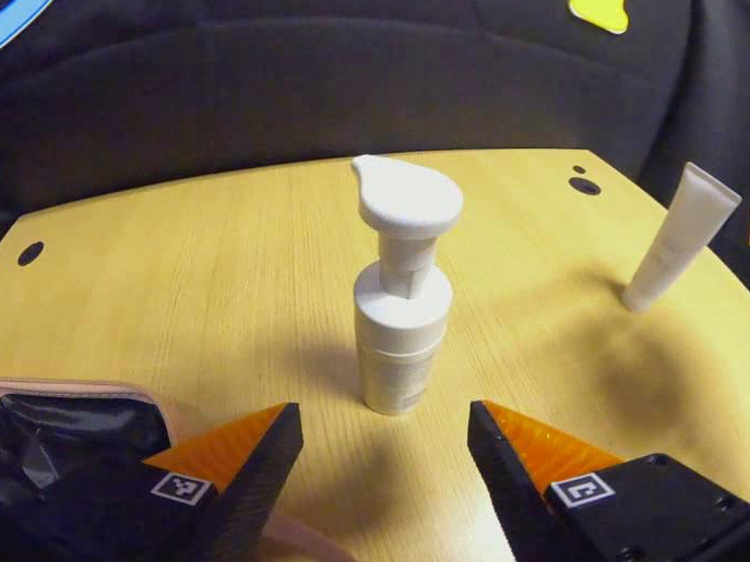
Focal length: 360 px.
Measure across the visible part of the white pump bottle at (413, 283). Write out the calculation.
True size ≈ 4.2 cm
Edges: (354, 285), (448, 283)
Size in pixels = √((448 − 354)² + (285 − 283)²) = 94 px
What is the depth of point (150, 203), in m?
0.40
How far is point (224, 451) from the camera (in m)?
0.09
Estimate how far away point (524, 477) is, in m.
0.08
